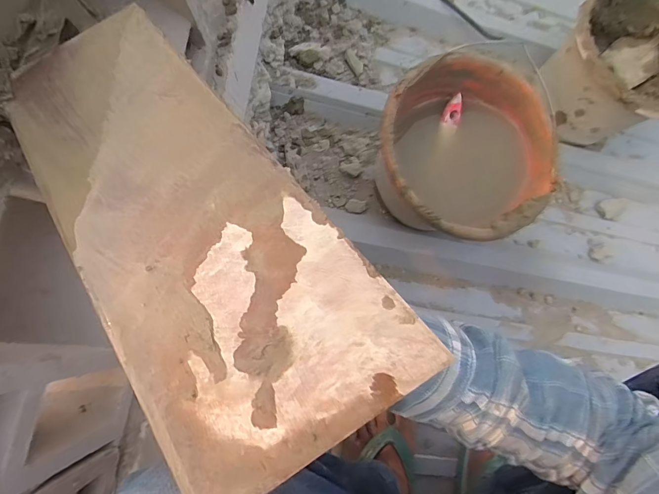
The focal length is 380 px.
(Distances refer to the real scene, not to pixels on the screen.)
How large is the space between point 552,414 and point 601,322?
53.5cm

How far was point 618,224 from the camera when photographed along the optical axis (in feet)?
2.345

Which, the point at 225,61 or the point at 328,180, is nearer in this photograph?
the point at 225,61

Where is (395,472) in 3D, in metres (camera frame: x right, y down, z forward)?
(0.084, 0.283, 0.476)

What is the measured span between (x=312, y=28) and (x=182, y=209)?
0.581 meters

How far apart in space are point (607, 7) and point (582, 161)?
0.257 meters

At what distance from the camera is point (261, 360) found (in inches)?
6.14

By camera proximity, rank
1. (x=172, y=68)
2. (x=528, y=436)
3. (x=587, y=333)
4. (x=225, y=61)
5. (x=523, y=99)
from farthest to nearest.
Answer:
(x=587, y=333) > (x=523, y=99) > (x=225, y=61) > (x=528, y=436) > (x=172, y=68)

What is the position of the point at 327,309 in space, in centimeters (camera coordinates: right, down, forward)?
(-0.1, 2.6, 15.8)

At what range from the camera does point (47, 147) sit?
0.567ft

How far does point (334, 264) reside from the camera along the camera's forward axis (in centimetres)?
16.1

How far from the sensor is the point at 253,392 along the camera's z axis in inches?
6.07

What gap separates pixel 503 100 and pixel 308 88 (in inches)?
11.11

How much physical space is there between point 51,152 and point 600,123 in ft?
2.353

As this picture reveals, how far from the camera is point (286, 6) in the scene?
588 mm

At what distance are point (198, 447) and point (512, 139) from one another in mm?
529

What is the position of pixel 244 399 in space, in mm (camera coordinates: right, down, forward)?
(-35, 62, 154)

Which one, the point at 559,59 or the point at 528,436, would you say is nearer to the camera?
the point at 528,436

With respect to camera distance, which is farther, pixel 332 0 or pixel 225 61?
pixel 332 0

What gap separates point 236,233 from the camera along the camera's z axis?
16.5 centimetres

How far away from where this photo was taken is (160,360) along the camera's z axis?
0.157 m

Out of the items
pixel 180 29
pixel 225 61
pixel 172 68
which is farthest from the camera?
pixel 225 61

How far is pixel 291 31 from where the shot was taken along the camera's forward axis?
0.597 meters
